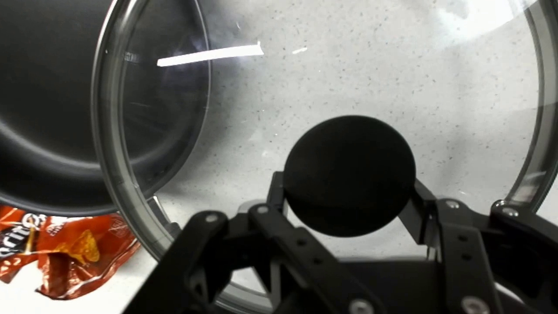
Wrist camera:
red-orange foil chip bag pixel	(82, 257)
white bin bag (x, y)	Not found
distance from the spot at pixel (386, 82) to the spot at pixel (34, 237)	14.8 inches
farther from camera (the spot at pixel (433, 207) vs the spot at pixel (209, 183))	The spot at pixel (209, 183)
